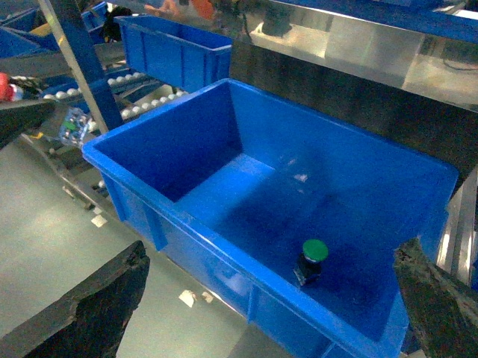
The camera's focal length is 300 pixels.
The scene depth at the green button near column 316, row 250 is 44 centimetres.
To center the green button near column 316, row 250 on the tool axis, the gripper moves 9 centimetres right and 23 centimetres down.
